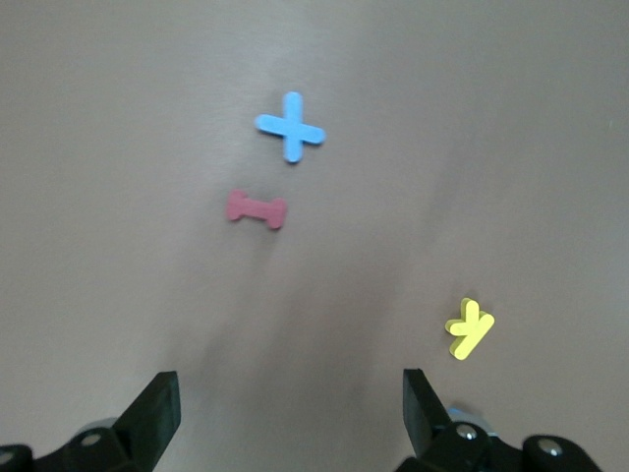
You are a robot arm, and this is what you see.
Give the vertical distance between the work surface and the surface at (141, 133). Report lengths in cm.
0.0 cm
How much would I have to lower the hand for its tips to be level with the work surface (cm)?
6.3 cm
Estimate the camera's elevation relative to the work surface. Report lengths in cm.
22.1 cm
